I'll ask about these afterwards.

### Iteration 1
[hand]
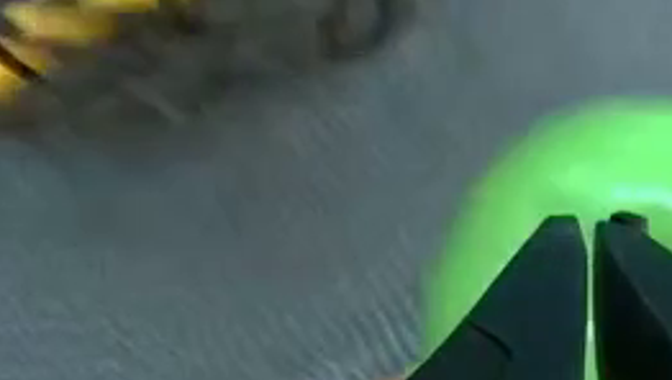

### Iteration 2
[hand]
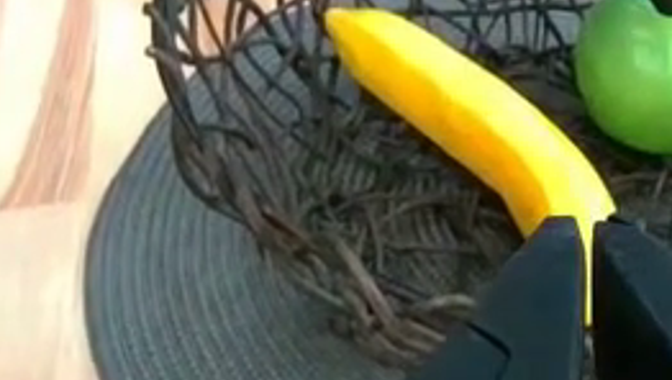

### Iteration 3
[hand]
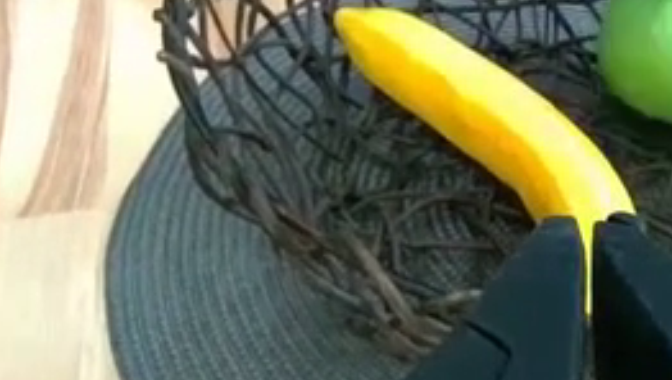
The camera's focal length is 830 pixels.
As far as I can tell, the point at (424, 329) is 0.211 meters from the camera.
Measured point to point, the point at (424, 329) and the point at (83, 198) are 0.212 meters apart.
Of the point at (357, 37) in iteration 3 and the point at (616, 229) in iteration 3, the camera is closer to the point at (616, 229) in iteration 3.
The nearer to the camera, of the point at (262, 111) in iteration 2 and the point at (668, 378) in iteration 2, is the point at (668, 378) in iteration 2.
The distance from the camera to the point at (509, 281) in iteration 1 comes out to 0.084 meters.
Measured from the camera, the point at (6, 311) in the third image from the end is 0.222 meters away.
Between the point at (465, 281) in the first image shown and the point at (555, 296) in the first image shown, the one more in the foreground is the point at (555, 296) in the first image shown.
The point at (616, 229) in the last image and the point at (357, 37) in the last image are 0.282 meters apart.
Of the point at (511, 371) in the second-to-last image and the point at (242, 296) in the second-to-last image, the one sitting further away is the point at (242, 296) in the second-to-last image.
